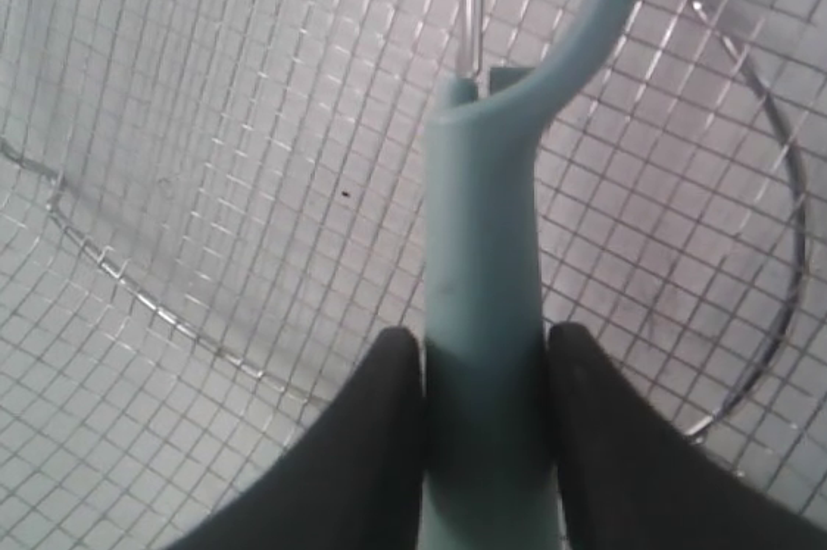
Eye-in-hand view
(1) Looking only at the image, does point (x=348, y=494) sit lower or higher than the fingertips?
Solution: lower
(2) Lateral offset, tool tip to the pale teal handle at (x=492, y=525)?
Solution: right 3 millimetres
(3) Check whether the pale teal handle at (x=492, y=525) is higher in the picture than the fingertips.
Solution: no
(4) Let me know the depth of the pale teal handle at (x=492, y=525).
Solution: 98 millimetres
